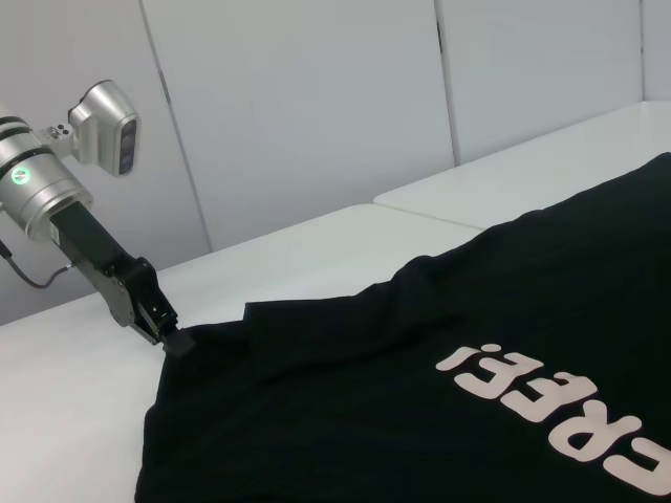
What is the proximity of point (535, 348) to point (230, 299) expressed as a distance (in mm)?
322

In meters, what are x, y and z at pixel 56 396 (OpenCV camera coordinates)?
(-0.232, 0.117, 0.520)

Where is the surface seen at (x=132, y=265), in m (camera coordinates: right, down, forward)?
(-0.170, 0.010, 0.519)

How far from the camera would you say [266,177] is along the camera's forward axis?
0.917 m

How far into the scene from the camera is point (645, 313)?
45.4 centimetres

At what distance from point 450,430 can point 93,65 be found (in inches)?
26.42

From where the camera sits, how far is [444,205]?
806 mm

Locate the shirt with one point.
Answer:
[419, 420]

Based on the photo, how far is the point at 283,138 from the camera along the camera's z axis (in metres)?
0.909

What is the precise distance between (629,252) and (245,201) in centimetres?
53.6

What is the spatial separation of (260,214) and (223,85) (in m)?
0.187

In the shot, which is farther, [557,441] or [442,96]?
[442,96]

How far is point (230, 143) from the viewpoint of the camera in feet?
2.911

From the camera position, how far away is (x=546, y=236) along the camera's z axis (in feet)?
2.060

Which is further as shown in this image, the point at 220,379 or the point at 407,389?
the point at 220,379

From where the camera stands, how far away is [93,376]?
0.541 m

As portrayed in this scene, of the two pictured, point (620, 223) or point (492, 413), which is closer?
point (492, 413)

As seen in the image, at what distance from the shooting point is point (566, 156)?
0.910 m
